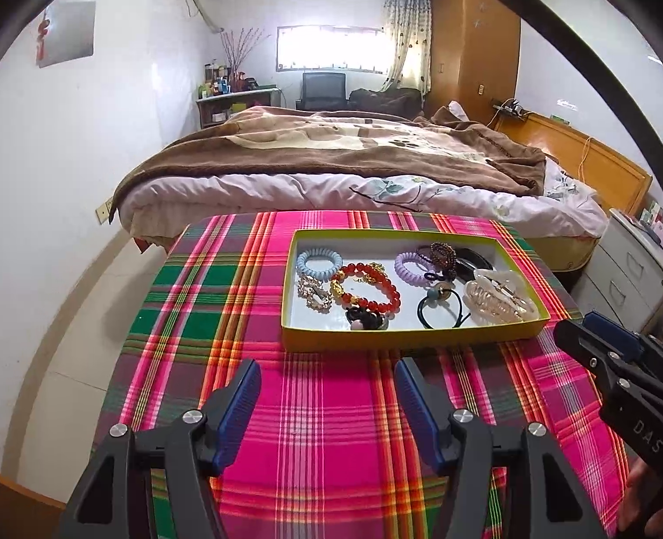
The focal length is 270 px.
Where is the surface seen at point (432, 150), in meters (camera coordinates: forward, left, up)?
(1.063, -0.445, 0.538)

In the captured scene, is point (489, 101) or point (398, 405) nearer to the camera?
point (398, 405)

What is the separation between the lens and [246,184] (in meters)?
0.651

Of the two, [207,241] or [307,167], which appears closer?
[207,241]

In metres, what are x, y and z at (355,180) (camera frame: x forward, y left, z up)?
(0.678, -0.062, 0.232)

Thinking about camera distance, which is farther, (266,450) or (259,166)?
(259,166)

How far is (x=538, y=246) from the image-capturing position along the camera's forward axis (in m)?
0.741

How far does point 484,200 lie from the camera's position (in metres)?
0.685

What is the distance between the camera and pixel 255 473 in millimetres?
142

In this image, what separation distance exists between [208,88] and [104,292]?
6.869 feet

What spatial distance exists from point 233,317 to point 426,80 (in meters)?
2.887

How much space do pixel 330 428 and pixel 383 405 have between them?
46 mm

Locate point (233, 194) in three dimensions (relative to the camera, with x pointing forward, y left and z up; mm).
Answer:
(643, 250, 196)

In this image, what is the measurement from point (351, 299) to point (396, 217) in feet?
0.701

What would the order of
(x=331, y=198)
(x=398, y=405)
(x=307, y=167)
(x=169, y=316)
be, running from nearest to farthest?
1. (x=398, y=405)
2. (x=169, y=316)
3. (x=331, y=198)
4. (x=307, y=167)

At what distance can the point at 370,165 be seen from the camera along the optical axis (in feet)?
2.530

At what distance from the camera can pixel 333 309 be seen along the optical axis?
26.4cm

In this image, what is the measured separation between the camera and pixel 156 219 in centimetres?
64.1

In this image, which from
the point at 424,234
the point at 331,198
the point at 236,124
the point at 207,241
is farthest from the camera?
the point at 236,124

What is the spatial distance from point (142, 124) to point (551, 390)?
6.991 feet

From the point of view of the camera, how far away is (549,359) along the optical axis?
214 mm

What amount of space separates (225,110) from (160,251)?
5.667 ft

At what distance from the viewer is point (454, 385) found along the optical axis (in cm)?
20.2
